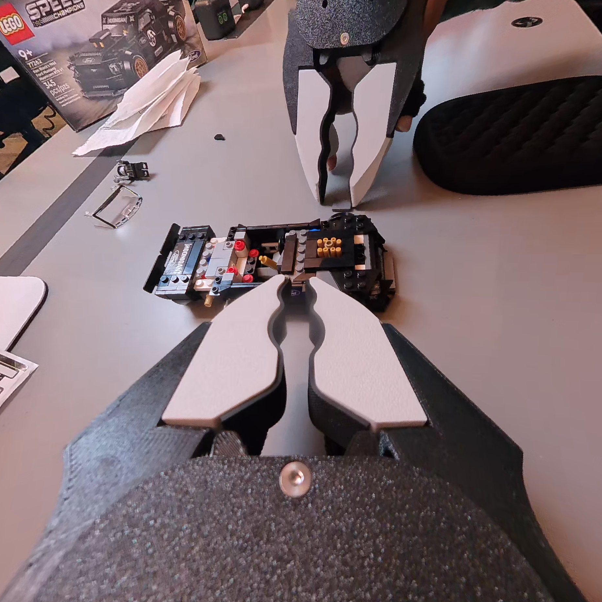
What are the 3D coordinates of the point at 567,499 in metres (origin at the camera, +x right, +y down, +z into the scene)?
(0.117, 0.087, 0.116)

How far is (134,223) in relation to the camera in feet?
0.892

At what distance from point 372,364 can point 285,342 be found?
0.103 m

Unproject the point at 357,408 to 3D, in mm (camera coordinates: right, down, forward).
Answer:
(14, 27, 66)

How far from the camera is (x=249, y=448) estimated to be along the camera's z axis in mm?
145

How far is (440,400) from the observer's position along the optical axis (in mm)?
69

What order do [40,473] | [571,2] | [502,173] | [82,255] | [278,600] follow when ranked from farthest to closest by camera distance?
[571,2] > [82,255] > [502,173] > [40,473] > [278,600]

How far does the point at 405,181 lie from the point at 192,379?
0.241 metres

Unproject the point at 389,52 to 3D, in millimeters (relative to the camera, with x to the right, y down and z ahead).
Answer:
(56, -158, 165)

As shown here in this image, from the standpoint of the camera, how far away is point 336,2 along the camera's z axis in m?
0.162

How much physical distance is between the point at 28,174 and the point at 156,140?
0.639 feet

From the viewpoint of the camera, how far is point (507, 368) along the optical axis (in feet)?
0.479

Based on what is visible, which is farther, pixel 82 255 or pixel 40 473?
pixel 82 255

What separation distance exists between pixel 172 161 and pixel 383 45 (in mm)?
264

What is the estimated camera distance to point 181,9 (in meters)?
0.413

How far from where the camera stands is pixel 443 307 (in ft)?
0.558

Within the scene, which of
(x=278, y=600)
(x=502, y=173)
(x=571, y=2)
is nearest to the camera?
(x=278, y=600)

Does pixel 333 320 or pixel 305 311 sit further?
pixel 305 311

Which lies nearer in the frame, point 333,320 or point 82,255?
point 333,320

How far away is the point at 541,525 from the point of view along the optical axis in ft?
0.372

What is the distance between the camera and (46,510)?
0.489 feet

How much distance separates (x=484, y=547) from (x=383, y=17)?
9.38 inches

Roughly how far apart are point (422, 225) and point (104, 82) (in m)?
0.528
